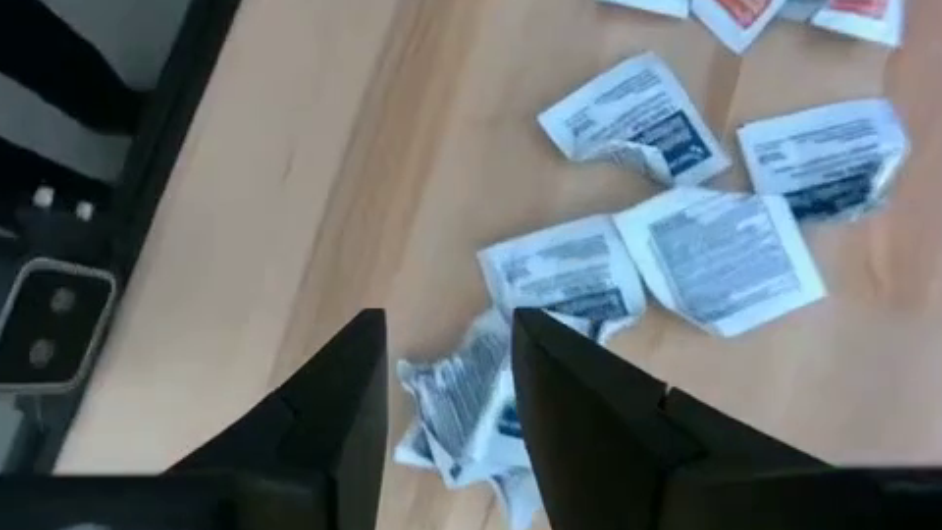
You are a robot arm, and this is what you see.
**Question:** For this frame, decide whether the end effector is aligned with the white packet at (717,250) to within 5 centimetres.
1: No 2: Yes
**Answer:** 1

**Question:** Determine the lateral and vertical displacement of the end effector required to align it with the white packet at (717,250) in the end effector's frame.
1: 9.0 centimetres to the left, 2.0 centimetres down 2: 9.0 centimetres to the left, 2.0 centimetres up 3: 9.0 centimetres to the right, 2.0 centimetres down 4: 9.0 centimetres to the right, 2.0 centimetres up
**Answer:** 3

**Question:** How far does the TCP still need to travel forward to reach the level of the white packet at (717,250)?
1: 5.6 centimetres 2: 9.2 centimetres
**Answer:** 2

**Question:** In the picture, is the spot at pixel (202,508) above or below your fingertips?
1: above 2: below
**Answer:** 2

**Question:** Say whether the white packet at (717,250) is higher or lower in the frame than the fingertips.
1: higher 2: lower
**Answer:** 1

